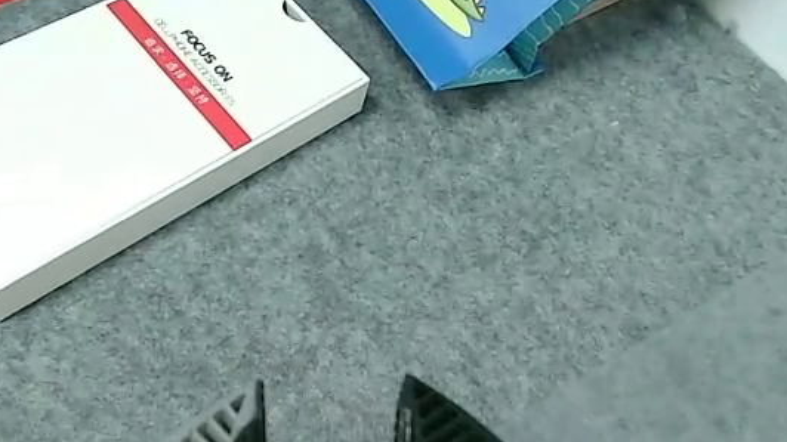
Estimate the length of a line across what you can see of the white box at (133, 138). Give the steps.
Actual span ≈ 9.6 cm
Opposite edges: (64, 19), (179, 216)
Span in pixels = sqrt((179 - 64)^2 + (216 - 19)^2) = 228 px
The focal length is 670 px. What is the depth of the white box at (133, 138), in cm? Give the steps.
Depth = focal length * actual span / span in pixels = 670 * 9.6 / 228 = 28.2 cm
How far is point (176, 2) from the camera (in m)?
0.290
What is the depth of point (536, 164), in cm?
31.1
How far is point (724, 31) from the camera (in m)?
0.367
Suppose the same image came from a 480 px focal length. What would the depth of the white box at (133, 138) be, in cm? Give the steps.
Depth = focal length * actual span / span in pixels = 480 * 9.6 / 228 = 20.2 cm
